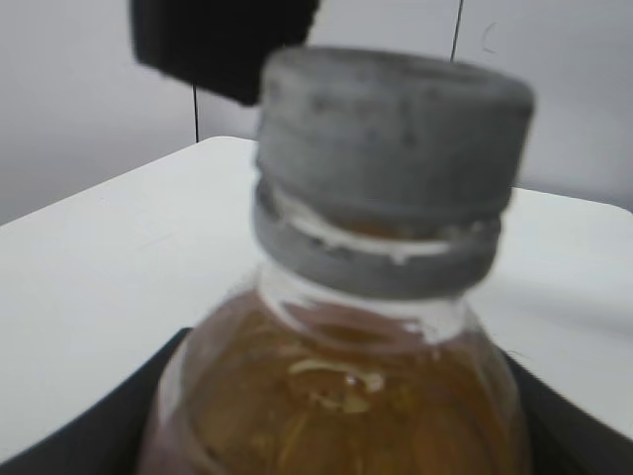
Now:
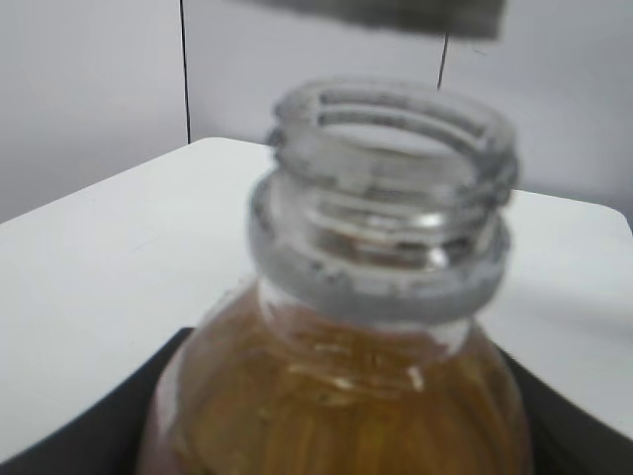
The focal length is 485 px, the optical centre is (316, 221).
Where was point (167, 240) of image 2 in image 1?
[175, 238]
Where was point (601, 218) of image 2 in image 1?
[607, 216]
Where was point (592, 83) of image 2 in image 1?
[598, 82]
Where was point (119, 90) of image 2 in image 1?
[127, 90]
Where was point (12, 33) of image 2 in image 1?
[23, 34]
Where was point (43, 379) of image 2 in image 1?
[53, 372]
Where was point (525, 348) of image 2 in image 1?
[528, 345]
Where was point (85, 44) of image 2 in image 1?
[94, 44]
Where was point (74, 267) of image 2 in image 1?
[84, 264]
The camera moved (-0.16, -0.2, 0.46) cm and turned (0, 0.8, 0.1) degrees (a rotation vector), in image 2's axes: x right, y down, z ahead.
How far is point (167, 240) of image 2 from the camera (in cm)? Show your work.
Match in image 1: (175, 238)
Lens distortion: small
With the camera's turn undone = (175, 238) rotated by (0, -0.8, -0.1) degrees = (168, 238)
Parallax in y = 238 - 240 = -2 px, too small to triangulate
Depth ~ 45.9 cm
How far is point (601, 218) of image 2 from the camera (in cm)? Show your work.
Match in image 1: (607, 216)
Lens distortion: small
With the camera's turn undone = (607, 216) rotated by (0, -0.8, -0.1) degrees = (598, 216)
Parallax in x = 598 - 601 = -3 px, too small to triangulate
Depth ~ 56.4 cm
